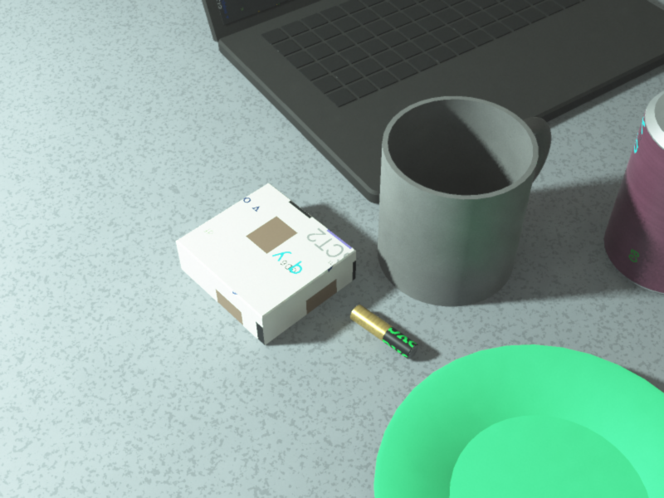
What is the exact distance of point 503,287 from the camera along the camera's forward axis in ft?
1.761

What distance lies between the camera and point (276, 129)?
0.638 m

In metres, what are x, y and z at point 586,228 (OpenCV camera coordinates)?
(0.167, -0.013, 0.569)

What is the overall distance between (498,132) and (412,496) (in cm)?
22.1

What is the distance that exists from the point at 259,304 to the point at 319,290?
0.042 metres

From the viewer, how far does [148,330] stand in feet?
1.696

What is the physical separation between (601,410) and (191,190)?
303mm

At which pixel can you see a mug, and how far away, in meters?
(452, 228), 0.476 meters

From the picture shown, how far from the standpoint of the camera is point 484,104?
0.512 metres

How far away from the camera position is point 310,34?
2.286ft

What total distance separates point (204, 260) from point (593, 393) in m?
0.234

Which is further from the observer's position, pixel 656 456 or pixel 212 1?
pixel 212 1

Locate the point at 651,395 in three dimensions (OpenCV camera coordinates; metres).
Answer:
(0.172, 0.079, 0.466)

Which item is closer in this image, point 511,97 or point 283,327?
point 283,327

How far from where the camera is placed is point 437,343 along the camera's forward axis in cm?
50.9

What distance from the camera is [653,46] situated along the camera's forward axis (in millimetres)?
683

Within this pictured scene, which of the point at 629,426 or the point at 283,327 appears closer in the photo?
the point at 629,426

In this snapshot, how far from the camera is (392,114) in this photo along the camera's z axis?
631 mm
